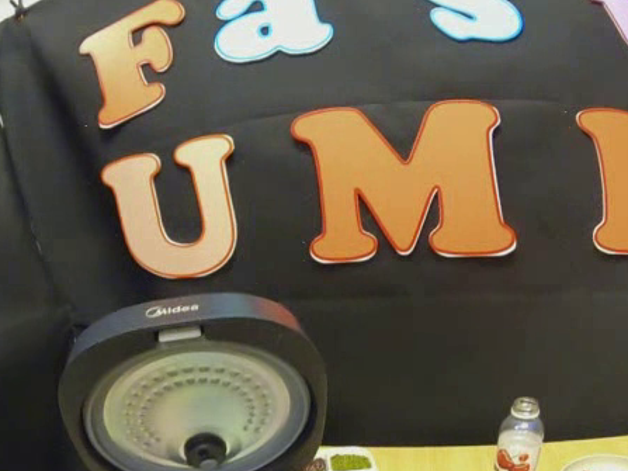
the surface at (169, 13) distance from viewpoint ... 870 mm
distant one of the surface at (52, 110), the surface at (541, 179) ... The surface at (52, 110)
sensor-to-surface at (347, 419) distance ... 792 mm
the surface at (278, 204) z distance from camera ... 816 mm
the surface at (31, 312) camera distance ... 884 mm
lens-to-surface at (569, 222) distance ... 673 mm
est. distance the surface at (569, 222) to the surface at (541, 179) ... 91 mm
